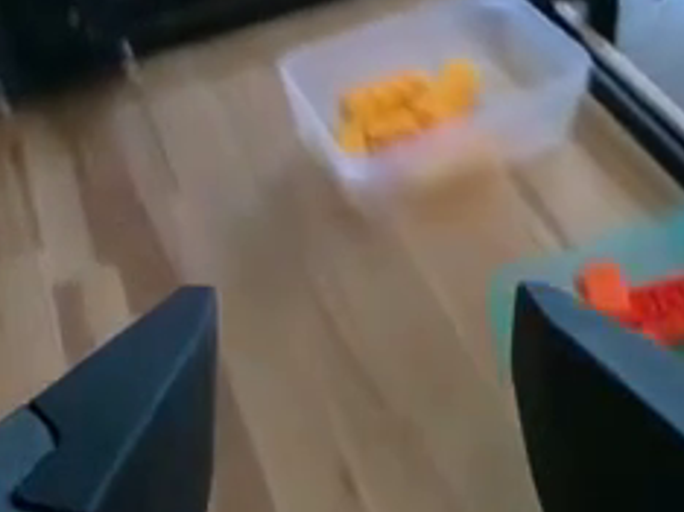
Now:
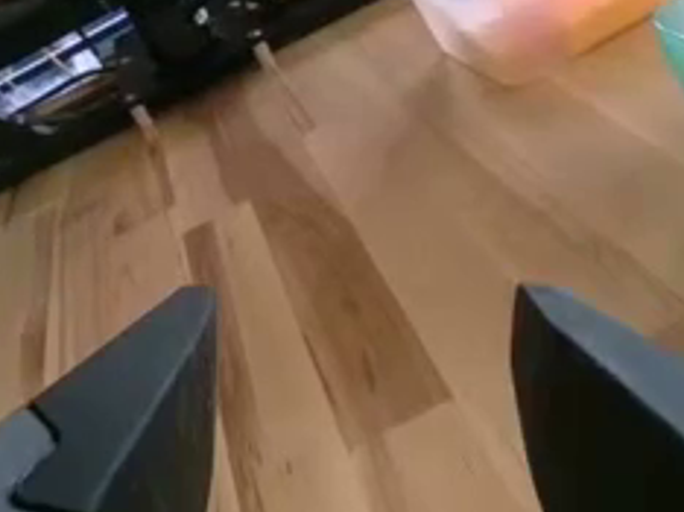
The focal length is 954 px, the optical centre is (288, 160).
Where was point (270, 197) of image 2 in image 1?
[136, 270]
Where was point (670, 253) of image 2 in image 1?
[460, 459]
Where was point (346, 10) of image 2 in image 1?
[213, 30]
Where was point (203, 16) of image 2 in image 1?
[74, 17]
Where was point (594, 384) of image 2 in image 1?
on the gripper
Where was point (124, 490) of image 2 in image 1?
on the gripper
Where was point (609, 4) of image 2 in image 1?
[450, 171]
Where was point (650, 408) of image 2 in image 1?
on the gripper
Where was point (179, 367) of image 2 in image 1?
on the gripper
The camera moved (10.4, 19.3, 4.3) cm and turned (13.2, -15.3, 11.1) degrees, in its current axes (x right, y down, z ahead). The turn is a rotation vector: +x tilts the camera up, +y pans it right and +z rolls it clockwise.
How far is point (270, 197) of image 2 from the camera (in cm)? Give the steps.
In image 1: (136, 270)
Lens distortion: small
Corrected for the turn = (136, 270) rotated by (-13.2, 15.3, -11.1) degrees = (438, 506)
Shift in y = 506 − 197 = 309 px
Pixels from centre = 506 − 160 = 346 px
Depth = (focal length × move down − pixels from centre × move ahead) / shift = (954 × 19.3 − 346 × 4.3) / 309 = (18412.2 − 1487.8) / 309 = 16924.4 / 309 = 54.8 cm
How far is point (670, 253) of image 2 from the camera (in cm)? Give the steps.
In image 1: (460, 459)
Lens distortion: small
Corrected for the turn = (460, 459) rotated by (-13.2, 15.3, -11.1) degrees = (874, 695)
Shift in y = 695 − 253 = 442 px
Pixels from centre = 695 − 160 = 535 px
Depth = (focal length × move down − pixels from centre × move ahead) / shift = (954 × 19.3 − 535 × 4.3) / 442 = (18412.2 − 2300.5) / 442 = 16111.7 / 442 = 36.5 cm
